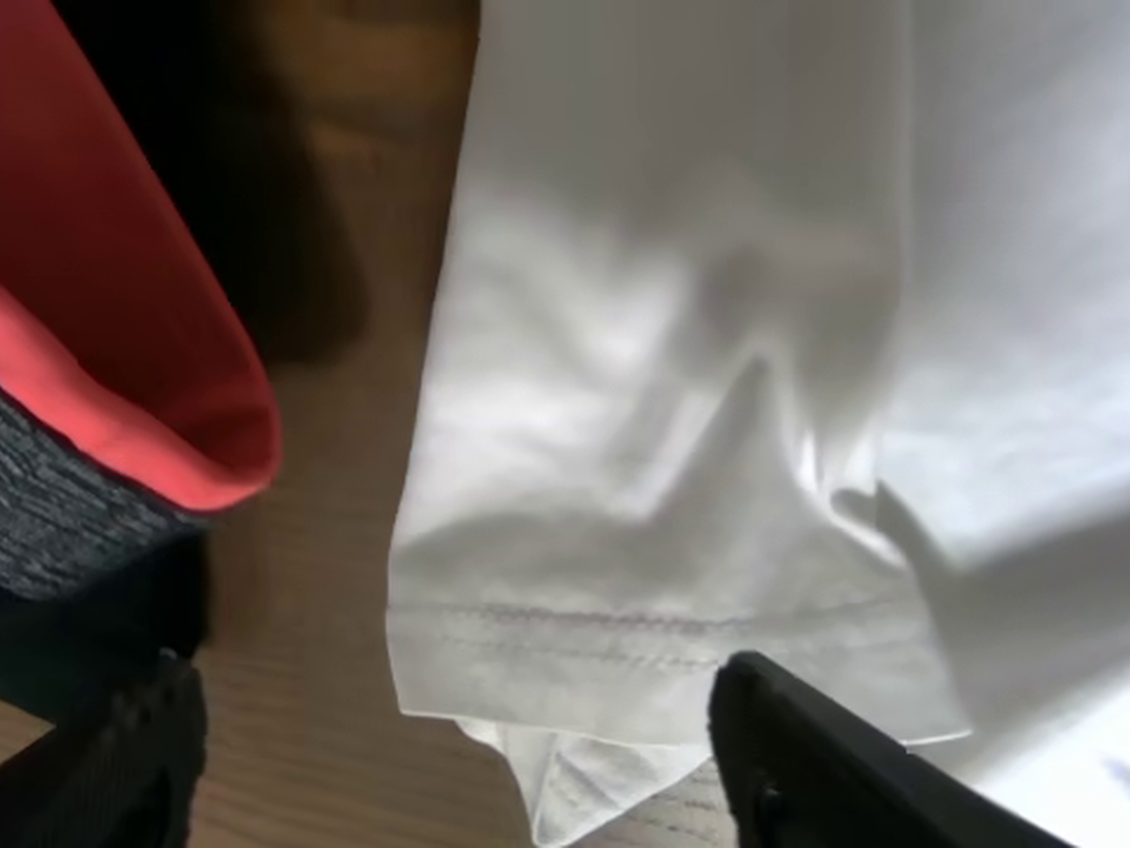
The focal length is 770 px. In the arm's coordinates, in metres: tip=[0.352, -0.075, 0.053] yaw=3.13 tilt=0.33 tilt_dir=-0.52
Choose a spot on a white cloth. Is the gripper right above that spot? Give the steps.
White cloth: pixel (646, 526)
Where the gripper would land: (545, 511)
Offset right in the image ≈ 0.019 m
Offset up in the image ≈ -0.001 m
Image right, in the arm's axes = (cos(yaw), sin(yaw)) = (cos(3.13), sin(3.13)) = (-1.000, 0.012)
Image up, in the arm's axes = (-sin(yaw), cos(yaw)) = (-0.012, -1.000)
Move = offset right × image right + offset up × image up = 0.019 × (-1.000, 0.012) + (-0.001) × (-0.012, -1.000) = (-0.019, 0.001) m
New position = tip + move = (0.352, -0.075) + (-0.019, 0.001) = (0.333, -0.074) m
Length of the move = √((-0.019)² + 0.001²) = 0.019 m
Lined up (within 0.02 m)? 0.019 < 0.02, so yes
